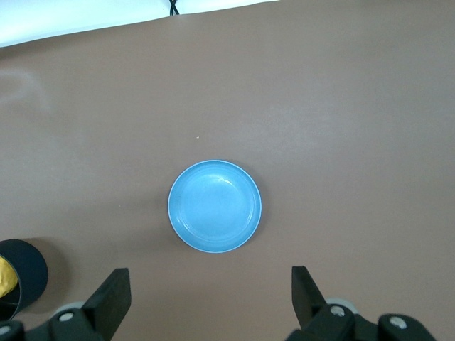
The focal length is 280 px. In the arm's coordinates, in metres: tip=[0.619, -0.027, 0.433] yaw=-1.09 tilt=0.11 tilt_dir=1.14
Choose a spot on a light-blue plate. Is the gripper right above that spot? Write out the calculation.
Light-blue plate: at (214, 204)
Spot straight below the gripper: (236, 193)
Error right in the picture ≈ -0.047 m
Error up in the picture ≈ -0.024 m
Picture right, in the arm's axes = (cos(yaw), sin(yaw)) = (cos(-1.09), sin(-1.09)) = (0.462, -0.887)
Picture up, in the arm's axes = (-sin(yaw), cos(yaw)) = (0.887, 0.462)
Move = error right * picture right + error up * picture up = -0.047 * (0.462, -0.887) + (-0.024) * (0.887, 0.462) = (-0.043, 0.031) m
Goal = tip + move = (0.619, -0.027) + (-0.043, 0.031) = (0.576, 0.004) m
Distance to move = sqrt((-0.043)^2 + 0.031^2) = 0.053 m
Lined up (within 0.02 m)? 0.053 >= 0.02, so no
